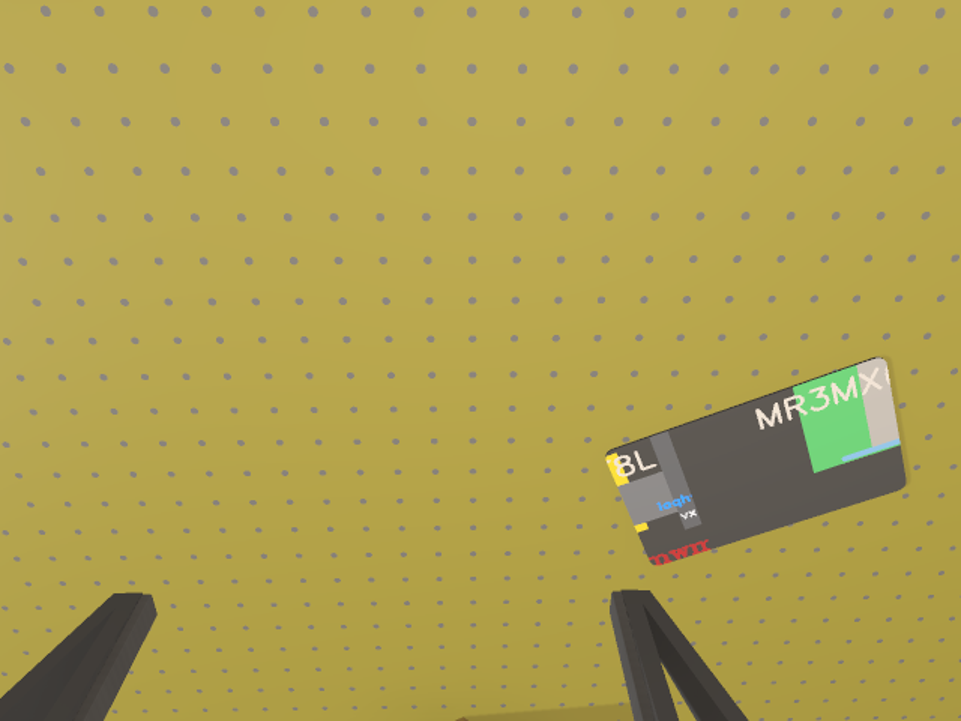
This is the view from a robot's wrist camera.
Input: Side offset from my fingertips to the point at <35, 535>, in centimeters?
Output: 13 cm left
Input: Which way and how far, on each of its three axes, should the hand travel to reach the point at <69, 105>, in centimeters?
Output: 8 cm left / 6 cm up / 10 cm forward
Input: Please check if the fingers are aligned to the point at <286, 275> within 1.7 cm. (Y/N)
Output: N
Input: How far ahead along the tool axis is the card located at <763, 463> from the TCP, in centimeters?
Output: 11 cm
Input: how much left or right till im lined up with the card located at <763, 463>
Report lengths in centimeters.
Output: 10 cm right
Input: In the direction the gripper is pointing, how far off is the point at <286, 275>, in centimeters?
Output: 10 cm
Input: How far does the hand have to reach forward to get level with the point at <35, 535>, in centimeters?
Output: 11 cm
